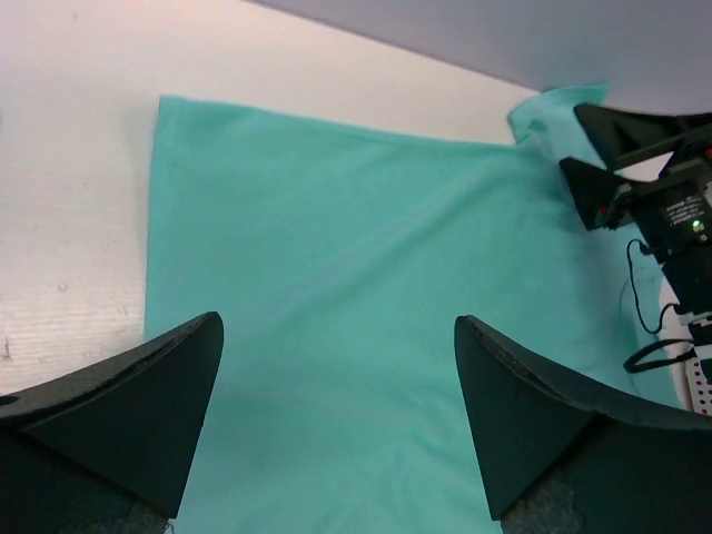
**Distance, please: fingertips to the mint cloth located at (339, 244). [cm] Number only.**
21.5

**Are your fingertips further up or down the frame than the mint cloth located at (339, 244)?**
down

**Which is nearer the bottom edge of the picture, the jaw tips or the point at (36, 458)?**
the point at (36, 458)

